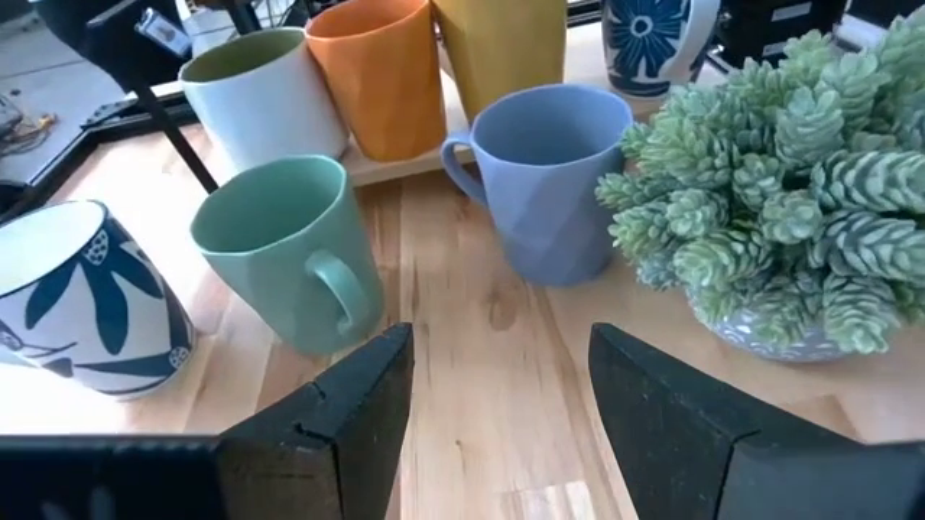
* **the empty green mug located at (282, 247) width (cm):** 7.8
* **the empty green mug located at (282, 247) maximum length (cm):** 12.2
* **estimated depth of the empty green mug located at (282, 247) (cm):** 22.8
